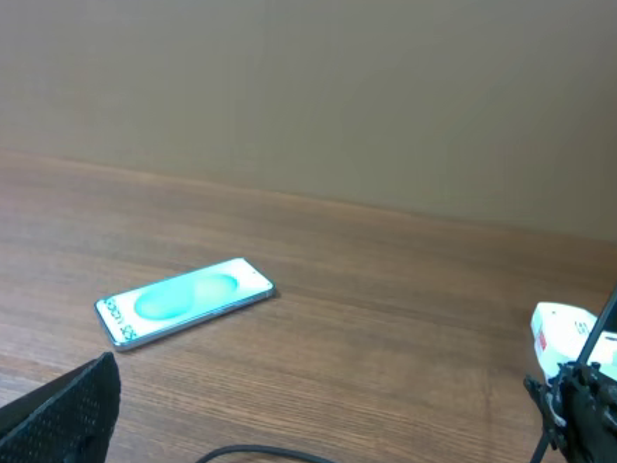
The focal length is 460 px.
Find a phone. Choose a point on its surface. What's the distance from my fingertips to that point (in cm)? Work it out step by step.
Where the fingertips would meet: pixel (338, 383), depth ≈ 9.5 cm
Phone: pixel (157, 309), depth ≈ 38.6 cm
Forward = object depth − fingertip depth = 38.6 − 9.5 = 29.1 cm
Right of the fingertips ≈ -15.4 cm
Down from the fingertips ≈ 4.5 cm
Straight-line distance = √(forward² + right² + down²) = √(29.1² + (-15.4)² + 4.5²) = 33.2 cm
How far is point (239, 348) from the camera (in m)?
0.36
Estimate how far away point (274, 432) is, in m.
0.29
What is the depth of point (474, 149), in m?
0.60
